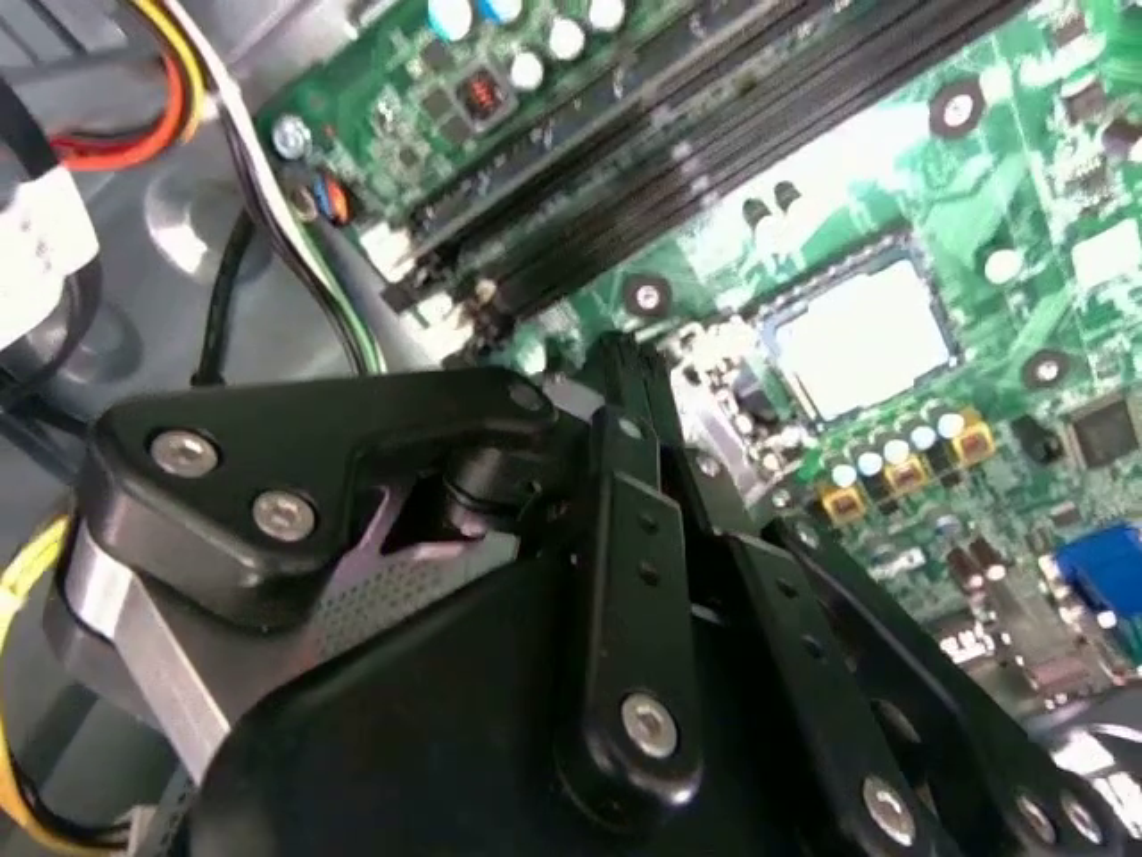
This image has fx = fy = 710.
distance camera to the cpu (millimetres): 169
the cpu measured width (millimetres): 36
